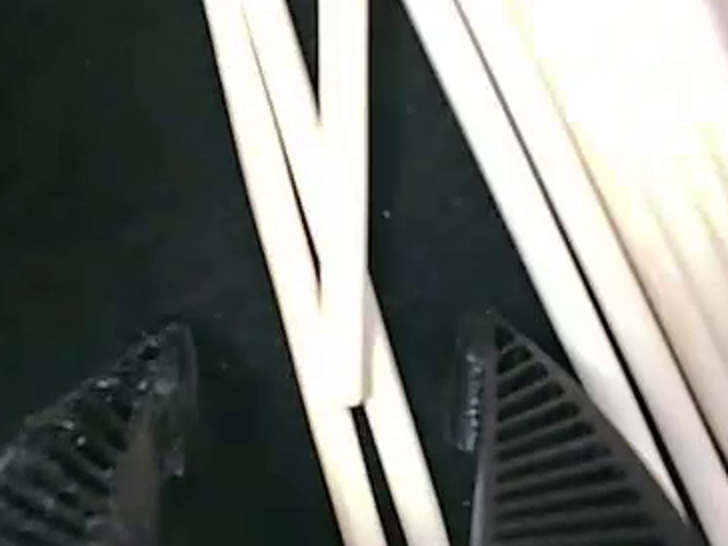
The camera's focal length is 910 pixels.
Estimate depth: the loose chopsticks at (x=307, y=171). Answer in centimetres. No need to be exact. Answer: 12 cm
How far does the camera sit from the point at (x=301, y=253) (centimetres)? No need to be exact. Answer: 12 cm
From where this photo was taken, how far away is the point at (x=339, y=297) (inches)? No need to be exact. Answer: 5 in
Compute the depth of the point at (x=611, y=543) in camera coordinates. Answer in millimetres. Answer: 91 mm
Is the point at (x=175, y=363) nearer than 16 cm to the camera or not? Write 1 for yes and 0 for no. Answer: 1
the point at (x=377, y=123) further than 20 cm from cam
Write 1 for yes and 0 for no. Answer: 0
